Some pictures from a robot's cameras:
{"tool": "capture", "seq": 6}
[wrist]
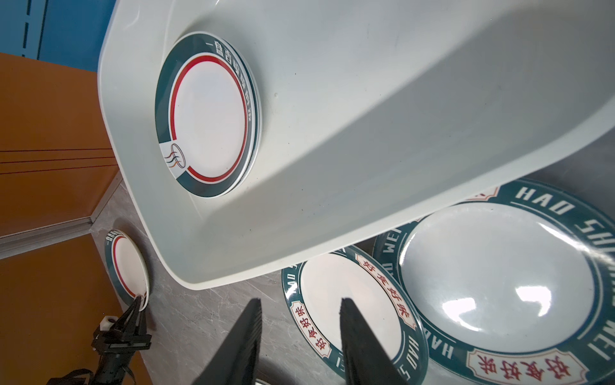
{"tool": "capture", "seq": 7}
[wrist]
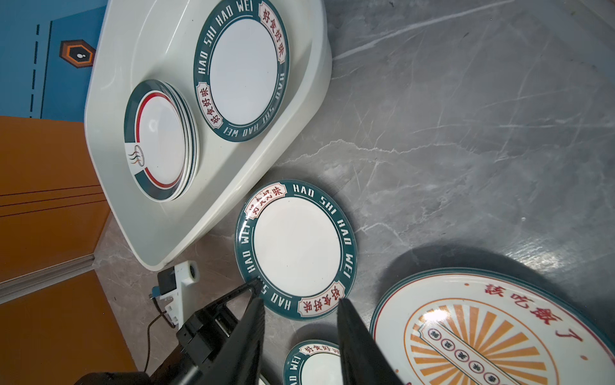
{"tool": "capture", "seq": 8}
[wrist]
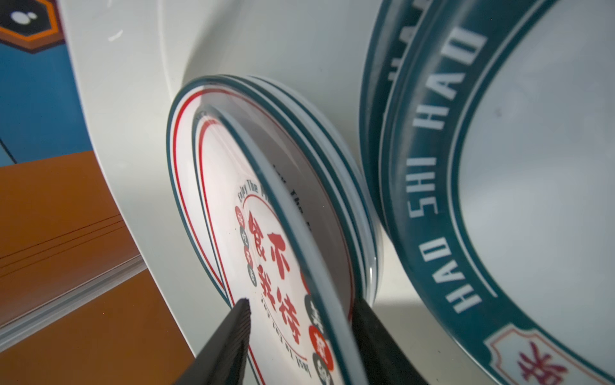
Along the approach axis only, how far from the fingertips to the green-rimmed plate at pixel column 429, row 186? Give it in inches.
0.7 in.
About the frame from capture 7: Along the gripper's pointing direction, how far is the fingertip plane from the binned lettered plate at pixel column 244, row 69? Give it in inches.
About 11.2 in.
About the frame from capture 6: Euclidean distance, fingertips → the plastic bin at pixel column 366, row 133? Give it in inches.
About 7.0 in.
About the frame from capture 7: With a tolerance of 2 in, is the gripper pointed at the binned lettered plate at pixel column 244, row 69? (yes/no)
No
